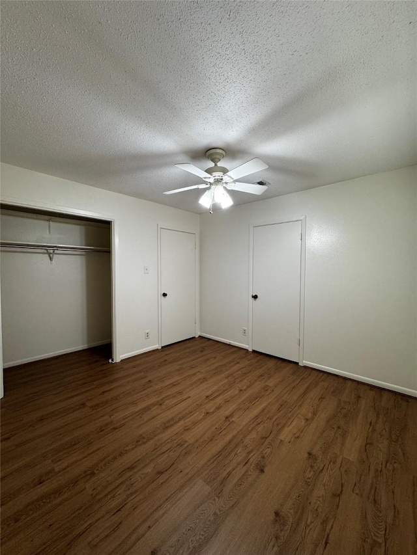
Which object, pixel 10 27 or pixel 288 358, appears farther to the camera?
pixel 288 358

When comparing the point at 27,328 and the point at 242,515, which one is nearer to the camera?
the point at 242,515

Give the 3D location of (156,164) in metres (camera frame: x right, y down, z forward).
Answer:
(-0.56, -1.22, 2.29)

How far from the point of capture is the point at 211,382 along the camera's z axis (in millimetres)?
2658

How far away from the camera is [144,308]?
355 cm

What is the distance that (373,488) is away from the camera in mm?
1391

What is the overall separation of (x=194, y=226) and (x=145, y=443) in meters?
3.49

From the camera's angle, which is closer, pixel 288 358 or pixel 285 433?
pixel 285 433

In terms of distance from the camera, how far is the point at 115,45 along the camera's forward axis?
1.08 m

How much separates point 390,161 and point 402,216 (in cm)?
62

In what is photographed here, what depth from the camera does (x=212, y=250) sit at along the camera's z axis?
4180 millimetres

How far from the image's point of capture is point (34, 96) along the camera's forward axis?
4.59 ft

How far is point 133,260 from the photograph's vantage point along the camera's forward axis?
3.38m

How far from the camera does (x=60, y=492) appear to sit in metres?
1.35

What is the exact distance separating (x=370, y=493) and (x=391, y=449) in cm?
51

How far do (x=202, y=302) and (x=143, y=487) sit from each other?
3137 millimetres

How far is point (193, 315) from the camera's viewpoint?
4344mm

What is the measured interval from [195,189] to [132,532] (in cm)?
318

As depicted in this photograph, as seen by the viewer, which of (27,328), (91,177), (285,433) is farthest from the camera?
(27,328)

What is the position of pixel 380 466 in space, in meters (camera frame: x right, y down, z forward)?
(1.24, 1.36, 1.54)

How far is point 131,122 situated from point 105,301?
3.29 metres

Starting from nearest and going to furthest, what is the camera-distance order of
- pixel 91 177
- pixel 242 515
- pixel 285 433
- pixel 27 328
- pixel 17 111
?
1. pixel 242 515
2. pixel 17 111
3. pixel 285 433
4. pixel 91 177
5. pixel 27 328

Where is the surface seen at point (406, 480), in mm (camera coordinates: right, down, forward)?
(1329, 1366, 1438)
